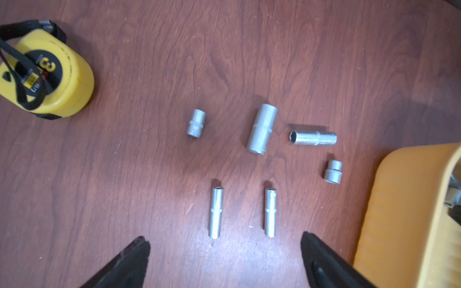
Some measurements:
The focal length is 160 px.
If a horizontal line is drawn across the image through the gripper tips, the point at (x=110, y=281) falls below it.
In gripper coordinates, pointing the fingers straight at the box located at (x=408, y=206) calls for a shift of 17 cm to the right and 3 cm down.
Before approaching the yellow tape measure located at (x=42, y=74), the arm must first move 14 cm to the left and 8 cm up.
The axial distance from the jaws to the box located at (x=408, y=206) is 5 cm.
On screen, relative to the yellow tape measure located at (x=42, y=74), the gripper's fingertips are lower.
